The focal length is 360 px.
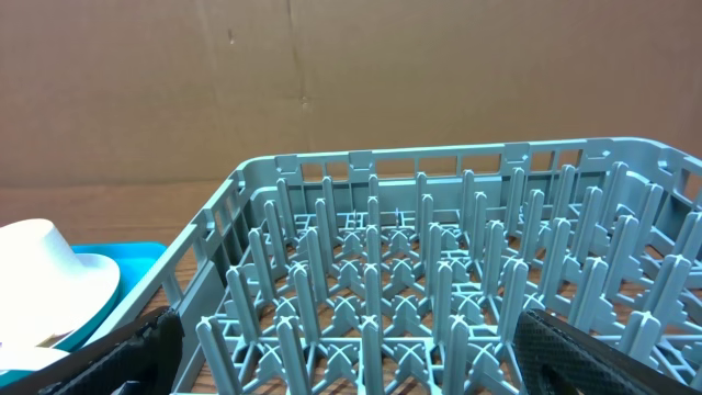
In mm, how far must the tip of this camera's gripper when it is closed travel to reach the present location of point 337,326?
241

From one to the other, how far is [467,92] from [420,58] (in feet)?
0.301

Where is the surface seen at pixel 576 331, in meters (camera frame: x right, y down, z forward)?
(0.049, 0.029, 0.076)

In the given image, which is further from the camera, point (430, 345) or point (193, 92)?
point (193, 92)

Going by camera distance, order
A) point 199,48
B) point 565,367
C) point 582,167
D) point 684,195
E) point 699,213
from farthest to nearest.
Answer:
point 199,48
point 582,167
point 684,195
point 699,213
point 565,367

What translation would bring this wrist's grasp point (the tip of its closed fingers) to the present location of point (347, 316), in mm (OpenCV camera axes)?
(0, 77, 236)

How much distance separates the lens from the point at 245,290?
0.295m

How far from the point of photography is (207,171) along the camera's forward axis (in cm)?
67.1

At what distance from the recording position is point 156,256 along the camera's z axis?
0.446 meters

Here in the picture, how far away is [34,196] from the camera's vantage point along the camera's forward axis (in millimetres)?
680

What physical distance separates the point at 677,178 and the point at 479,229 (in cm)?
20.5

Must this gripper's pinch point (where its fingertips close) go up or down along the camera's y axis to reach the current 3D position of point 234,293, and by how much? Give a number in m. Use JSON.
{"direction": "down", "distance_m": 0.044}

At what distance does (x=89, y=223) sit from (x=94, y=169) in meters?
0.189

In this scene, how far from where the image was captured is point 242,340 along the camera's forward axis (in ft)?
1.000

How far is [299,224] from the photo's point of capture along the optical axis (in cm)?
47.2

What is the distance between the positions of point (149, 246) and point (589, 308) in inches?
18.92

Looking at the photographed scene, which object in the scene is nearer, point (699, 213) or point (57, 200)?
point (699, 213)

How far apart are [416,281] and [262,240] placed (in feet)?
0.557

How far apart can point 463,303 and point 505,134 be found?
0.351m

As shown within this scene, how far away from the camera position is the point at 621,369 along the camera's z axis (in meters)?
0.062

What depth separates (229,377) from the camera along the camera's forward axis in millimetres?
246

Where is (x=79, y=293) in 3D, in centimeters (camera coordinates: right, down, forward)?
(-28.8, 10.4, 37.8)

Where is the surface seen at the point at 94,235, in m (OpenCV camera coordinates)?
(-0.375, 0.058, 0.523)

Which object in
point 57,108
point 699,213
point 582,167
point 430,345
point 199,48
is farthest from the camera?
point 57,108

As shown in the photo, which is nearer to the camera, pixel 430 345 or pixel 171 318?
pixel 171 318

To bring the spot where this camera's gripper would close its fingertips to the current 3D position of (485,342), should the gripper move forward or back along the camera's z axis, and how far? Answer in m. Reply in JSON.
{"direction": "forward", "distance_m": 0.192}

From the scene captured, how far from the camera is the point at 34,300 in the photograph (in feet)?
1.171
